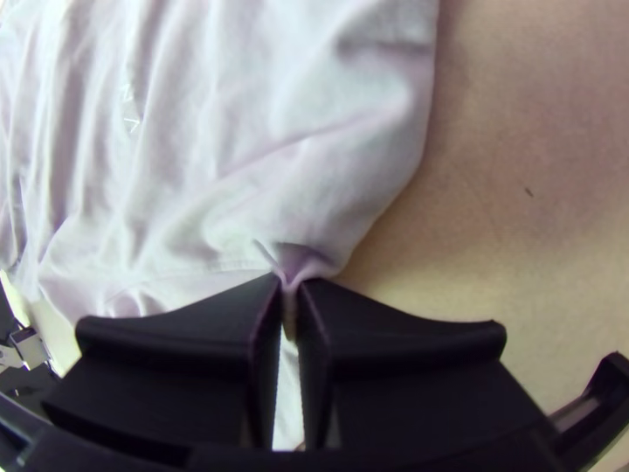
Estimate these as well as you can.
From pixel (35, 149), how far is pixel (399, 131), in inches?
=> 10.8 inches.
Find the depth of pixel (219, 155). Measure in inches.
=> 4.1 inches.
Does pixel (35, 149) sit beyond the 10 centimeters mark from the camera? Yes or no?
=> Yes.
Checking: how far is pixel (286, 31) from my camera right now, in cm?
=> 8.2 centimeters.
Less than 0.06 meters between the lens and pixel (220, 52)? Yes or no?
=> No.
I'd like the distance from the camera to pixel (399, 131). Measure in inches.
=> 3.2 inches.
